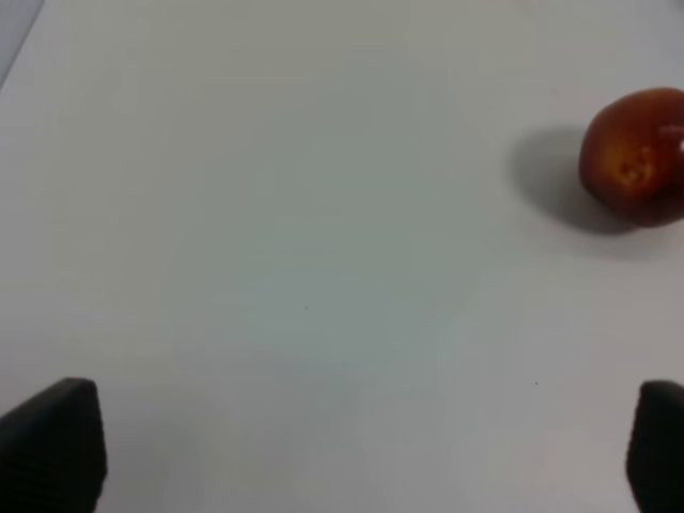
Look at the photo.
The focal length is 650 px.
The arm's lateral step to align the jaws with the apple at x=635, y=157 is 15 cm to the right.
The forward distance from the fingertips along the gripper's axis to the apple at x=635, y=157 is 24 cm.
